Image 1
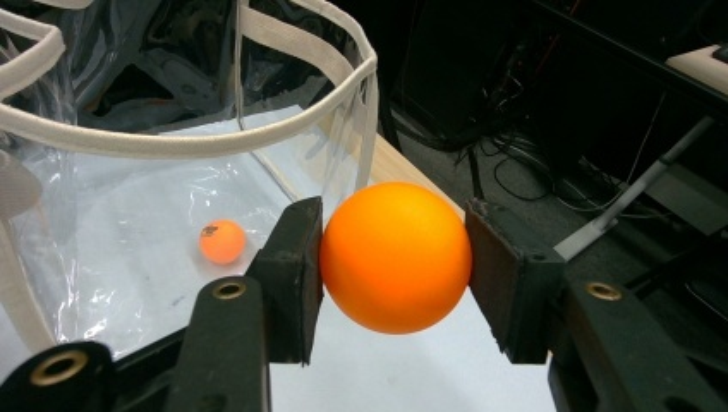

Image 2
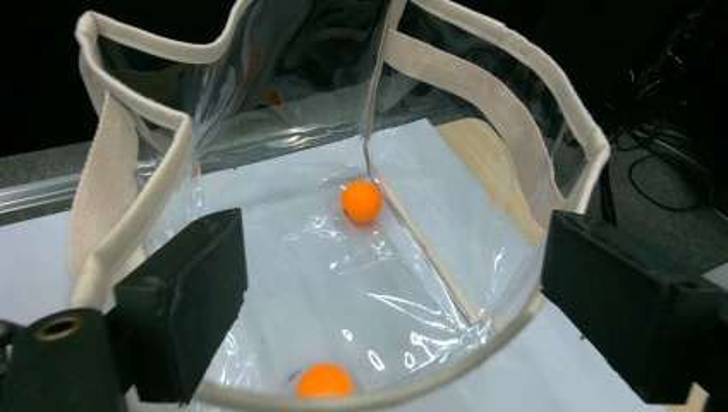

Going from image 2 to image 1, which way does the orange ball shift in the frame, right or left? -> left
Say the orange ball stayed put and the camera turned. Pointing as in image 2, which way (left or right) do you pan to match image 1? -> right
